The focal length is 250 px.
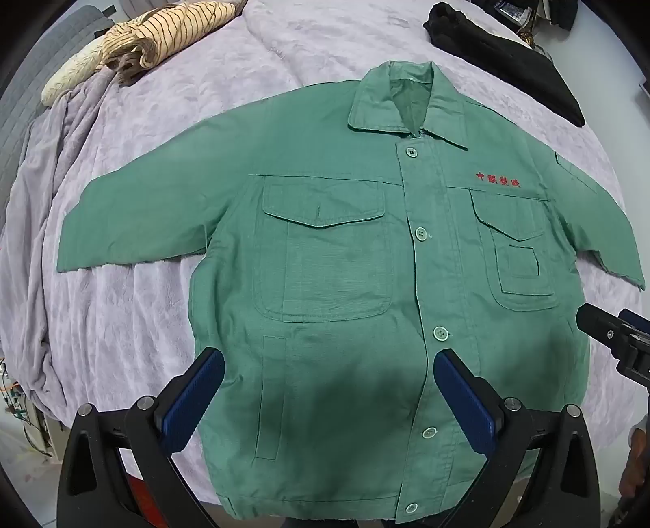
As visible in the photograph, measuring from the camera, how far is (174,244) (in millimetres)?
265

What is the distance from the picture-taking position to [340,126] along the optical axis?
0.908 feet

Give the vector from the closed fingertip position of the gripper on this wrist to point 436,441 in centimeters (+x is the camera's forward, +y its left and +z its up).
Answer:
(4.9, -10.0, -11.6)

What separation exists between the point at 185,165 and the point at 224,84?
18.2 centimetres

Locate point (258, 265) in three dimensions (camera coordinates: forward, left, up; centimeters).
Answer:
(23.9, 6.7, 1.1)

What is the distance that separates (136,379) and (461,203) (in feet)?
1.457

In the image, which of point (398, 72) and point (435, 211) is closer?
point (435, 211)

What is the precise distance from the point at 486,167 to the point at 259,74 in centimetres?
38.8

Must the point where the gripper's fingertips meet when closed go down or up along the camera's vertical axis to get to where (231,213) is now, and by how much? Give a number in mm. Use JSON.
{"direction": "up", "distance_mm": 104}

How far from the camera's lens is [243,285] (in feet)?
0.775

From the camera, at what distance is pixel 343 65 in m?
0.316

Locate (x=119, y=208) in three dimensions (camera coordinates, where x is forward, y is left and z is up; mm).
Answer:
(271, 312, 103)

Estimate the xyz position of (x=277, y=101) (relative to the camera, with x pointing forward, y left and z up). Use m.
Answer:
(0.283, 0.069, 0.244)

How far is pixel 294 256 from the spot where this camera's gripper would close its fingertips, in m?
0.125

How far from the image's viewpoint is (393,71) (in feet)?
0.947

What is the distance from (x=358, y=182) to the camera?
259 mm

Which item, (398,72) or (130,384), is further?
(398,72)

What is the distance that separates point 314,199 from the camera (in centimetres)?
25.1

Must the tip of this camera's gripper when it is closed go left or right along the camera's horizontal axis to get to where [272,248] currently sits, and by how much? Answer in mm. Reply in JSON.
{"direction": "left", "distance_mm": 53}

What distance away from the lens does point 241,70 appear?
318mm

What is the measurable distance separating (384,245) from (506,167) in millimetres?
247

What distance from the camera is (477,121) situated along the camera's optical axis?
0.282 meters

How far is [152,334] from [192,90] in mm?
439

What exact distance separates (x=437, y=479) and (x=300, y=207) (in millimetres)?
311
